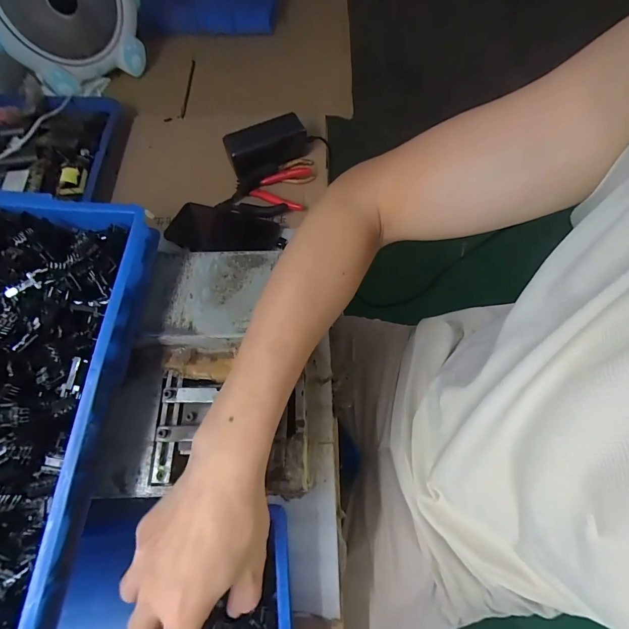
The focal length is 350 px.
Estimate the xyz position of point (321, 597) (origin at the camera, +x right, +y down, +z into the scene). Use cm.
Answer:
(0.7, 29.0, 35.5)

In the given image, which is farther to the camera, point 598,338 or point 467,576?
point 467,576

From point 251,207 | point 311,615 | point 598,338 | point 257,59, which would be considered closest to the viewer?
point 598,338

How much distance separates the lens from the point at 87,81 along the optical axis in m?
0.653

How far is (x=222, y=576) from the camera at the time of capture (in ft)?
0.741

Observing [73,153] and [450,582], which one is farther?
[73,153]

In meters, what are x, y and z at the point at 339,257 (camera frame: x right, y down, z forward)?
(0.021, -0.047, 0.284)

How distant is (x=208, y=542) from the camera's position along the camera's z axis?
224mm

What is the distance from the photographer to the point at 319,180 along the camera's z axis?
23.03 inches

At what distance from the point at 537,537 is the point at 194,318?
0.367 meters

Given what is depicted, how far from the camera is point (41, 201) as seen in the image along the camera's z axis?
1.139 ft

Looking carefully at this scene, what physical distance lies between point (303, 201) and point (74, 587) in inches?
21.89

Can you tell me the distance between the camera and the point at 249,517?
23.9 centimetres

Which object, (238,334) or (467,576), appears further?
(467,576)

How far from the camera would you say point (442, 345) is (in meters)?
0.478

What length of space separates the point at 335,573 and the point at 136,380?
29.2 cm

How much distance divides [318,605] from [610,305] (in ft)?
1.231

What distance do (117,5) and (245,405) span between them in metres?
0.756

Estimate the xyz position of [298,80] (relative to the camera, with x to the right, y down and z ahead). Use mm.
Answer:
(-44, -630, 934)

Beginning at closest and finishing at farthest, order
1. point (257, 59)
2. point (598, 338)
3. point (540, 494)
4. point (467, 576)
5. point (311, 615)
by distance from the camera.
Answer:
point (598, 338)
point (540, 494)
point (311, 615)
point (467, 576)
point (257, 59)

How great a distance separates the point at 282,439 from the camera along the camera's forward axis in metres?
0.326

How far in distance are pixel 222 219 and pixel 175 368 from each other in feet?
0.908

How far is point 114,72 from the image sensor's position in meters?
0.682
